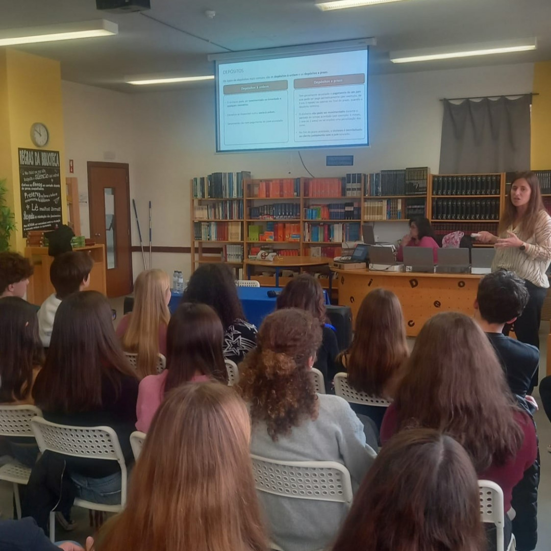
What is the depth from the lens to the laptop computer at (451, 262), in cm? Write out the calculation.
Edges: (437, 260), (470, 260)
Physical span across the view ≈ 32.3 cm
Span in the image = 470 - 437 = 33 px
Focal length ≈ 570 px
Depth = focal length × physical span / span in the image = 570 × 32.3 / 33 = 557.9 cm
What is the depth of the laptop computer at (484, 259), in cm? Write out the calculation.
Edges: (482, 247), (482, 274)
Physical span across the view ≈ 26.7 cm
Span in the image = 274 - 247 = 27 px
Depth = focal length × physical span / span in the image = 570 × 26.7 / 27 = 563.7 cm
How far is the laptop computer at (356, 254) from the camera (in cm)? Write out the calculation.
Edges: (334, 259), (368, 258)
Physical span across the view ≈ 36.9 cm
Span in the image = √((368 - 334)² + (259 - 258)²) = 34 px
Depth = focal length × physical span / span in the image = 570 × 36.9 / 34 = 618.6 cm
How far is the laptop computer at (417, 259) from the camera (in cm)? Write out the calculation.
Edges: (402, 261), (435, 261)
Physical span across the view ≈ 33.2 cm
Span in the image = 435 - 402 = 33 px
Depth = focal length × physical span / span in the image = 570 × 33.2 / 33 = 573.5 cm
